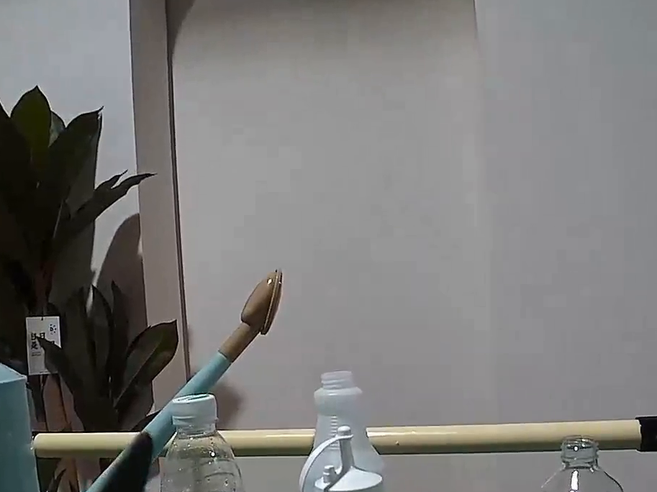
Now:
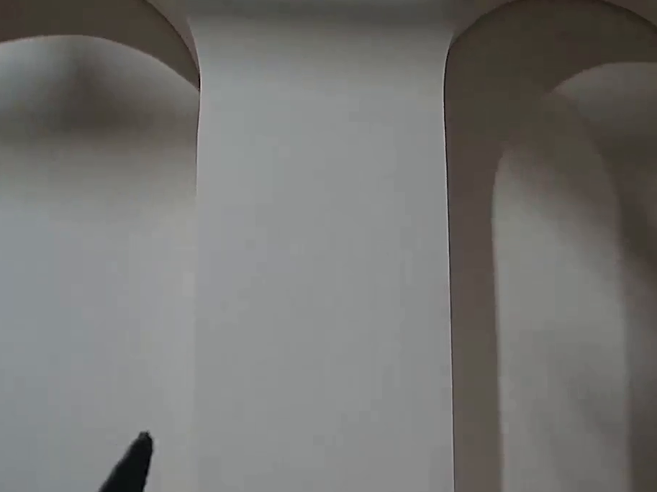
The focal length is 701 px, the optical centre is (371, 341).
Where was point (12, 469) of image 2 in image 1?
[330, 289]
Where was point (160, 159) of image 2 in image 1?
[434, 6]
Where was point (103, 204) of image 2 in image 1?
[387, 52]
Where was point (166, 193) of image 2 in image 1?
[441, 35]
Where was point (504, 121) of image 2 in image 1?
out of view
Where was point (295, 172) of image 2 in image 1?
out of view
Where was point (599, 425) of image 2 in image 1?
out of view
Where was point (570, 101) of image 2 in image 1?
out of view
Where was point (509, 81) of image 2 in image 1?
out of view
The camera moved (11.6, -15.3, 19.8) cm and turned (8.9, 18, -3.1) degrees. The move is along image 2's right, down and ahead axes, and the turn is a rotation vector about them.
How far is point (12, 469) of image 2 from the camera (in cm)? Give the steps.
In image 1: (330, 289)
Lens distortion: too large to triangulate
Depth by eye ~ 142.7 cm
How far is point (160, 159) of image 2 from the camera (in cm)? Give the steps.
In image 1: (434, 6)
Lens distortion: too large to triangulate
Depth by eye ~ 153.0 cm
